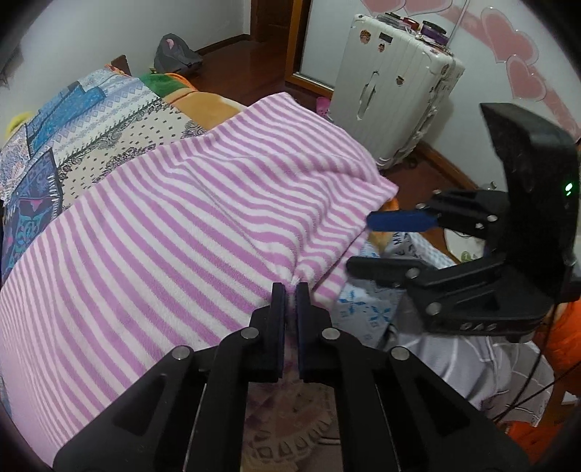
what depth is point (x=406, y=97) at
I'd estimate 54.0 centimeters.

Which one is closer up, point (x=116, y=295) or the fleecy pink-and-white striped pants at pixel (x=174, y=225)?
I'd say point (x=116, y=295).

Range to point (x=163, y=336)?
Maybe 10.2 centimeters.

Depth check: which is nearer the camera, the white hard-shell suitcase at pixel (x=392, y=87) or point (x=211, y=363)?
The closer one is point (x=211, y=363).

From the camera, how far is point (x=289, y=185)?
Around 20.7 centimeters.

